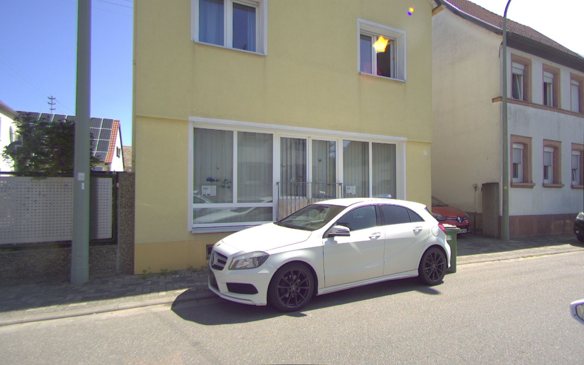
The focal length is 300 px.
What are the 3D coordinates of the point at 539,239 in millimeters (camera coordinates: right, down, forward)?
(7853, 1700, 9595)

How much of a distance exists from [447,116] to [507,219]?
170 inches

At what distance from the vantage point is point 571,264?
6.47 meters

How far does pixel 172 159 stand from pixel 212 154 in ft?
3.01

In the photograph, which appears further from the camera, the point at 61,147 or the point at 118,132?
the point at 118,132

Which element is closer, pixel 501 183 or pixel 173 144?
pixel 173 144

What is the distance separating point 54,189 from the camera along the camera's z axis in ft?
17.5

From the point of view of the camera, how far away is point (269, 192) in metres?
7.03

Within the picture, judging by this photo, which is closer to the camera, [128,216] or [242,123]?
[128,216]

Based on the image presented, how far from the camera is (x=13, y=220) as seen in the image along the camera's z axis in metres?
5.03

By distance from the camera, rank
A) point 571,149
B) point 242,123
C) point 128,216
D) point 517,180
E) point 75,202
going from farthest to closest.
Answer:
point 571,149 > point 517,180 > point 242,123 > point 128,216 > point 75,202

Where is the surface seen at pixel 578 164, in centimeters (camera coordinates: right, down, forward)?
(1182, -80, 1245)

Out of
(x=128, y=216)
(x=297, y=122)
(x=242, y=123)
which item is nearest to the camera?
(x=128, y=216)

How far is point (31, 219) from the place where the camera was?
16.8ft

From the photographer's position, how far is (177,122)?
591 centimetres

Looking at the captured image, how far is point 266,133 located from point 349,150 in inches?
92.8

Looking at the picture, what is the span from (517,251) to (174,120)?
9016 millimetres

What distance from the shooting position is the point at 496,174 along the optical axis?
1019 cm

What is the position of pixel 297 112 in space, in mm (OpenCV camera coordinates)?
(65, -1593, 6902)

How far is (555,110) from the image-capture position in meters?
11.6

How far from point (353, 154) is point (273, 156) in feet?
7.89

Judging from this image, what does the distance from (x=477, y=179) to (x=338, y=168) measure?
632 cm

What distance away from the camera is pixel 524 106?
10.7 meters
